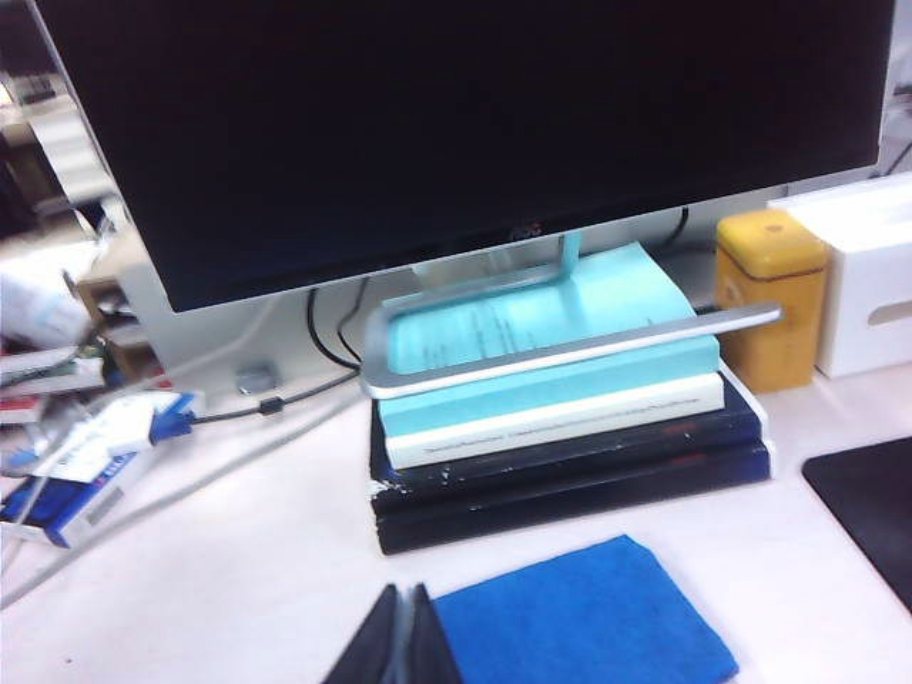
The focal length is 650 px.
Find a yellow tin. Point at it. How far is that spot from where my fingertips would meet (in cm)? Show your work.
Where the fingertips would meet: at (403, 592), depth ≈ 9.6 cm
Yellow tin: at (771, 294), depth ≈ 51.1 cm
Forward = object depth - fingertip depth = 51.1 - 9.6 = 41.5 cm
Right of the fingertips ≈ 25.0 cm
Down from the fingertips ≈ -7.3 cm
Distance = √(forward² + right² + down²) = √(41.5² + 25.0² + (-7.3)²) = 49.0 cm
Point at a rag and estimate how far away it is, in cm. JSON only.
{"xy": [586, 622], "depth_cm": 39.3}
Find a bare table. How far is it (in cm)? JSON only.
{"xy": [215, 569], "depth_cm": 50.2}
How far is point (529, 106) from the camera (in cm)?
43.4
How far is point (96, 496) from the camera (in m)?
0.574
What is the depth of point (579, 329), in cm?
51.7
